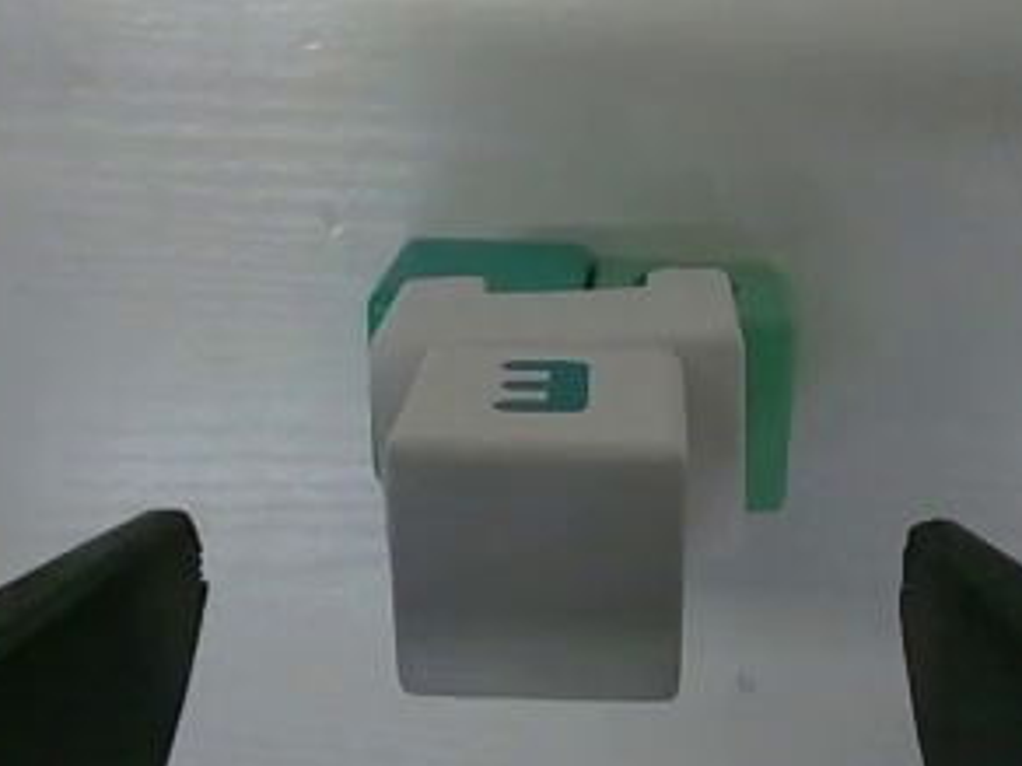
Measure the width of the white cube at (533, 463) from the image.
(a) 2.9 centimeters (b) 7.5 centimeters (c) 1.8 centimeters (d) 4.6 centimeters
(a)
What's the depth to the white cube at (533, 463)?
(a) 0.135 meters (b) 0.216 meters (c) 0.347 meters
(a)
